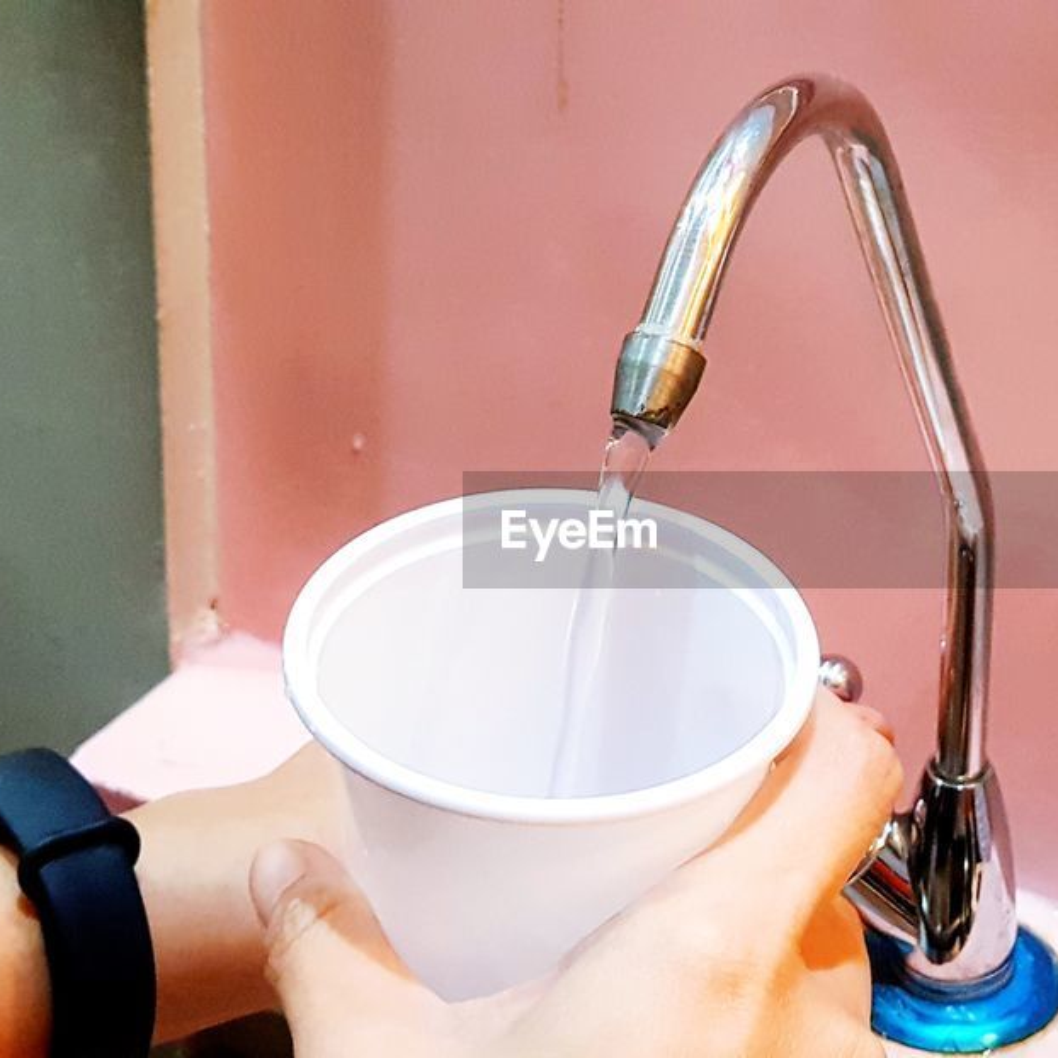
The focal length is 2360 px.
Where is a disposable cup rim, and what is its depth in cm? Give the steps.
Position in the image: (526, 807)
Opposite edges: (283, 654), (810, 693)
Apparent size = sqrt((810 - 283)^2 + (693 - 654)^2) = 528 px
Physical size: about 7.5 cm
Distance from the camera = focal length * physical size / apparent size = 2360 * 7.5 / 528 = 33.5 cm
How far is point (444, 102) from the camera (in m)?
0.463
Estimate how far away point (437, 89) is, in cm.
46.2
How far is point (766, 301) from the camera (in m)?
0.451
